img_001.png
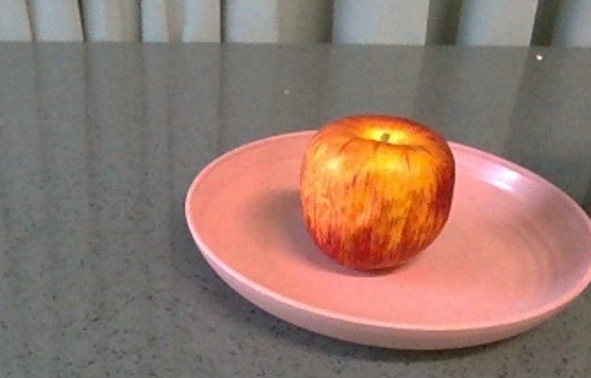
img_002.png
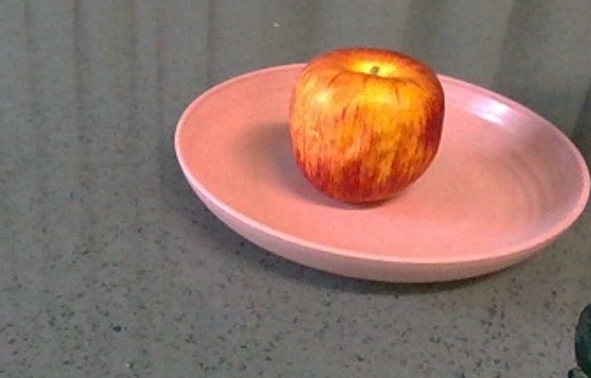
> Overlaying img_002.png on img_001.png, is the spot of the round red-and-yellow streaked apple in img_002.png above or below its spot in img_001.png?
Above.
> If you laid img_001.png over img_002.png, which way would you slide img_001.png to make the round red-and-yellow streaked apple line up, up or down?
Up.
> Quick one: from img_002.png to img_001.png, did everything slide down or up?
Down.
